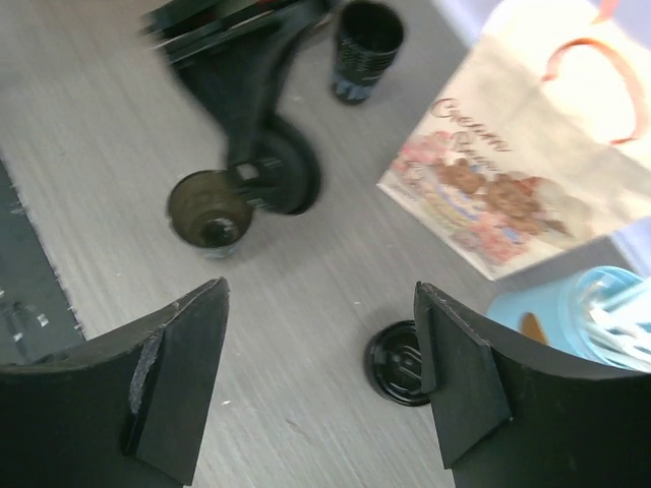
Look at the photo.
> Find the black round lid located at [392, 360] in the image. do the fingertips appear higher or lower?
higher
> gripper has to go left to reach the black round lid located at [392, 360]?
no
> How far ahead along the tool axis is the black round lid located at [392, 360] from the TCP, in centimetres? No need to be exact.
10
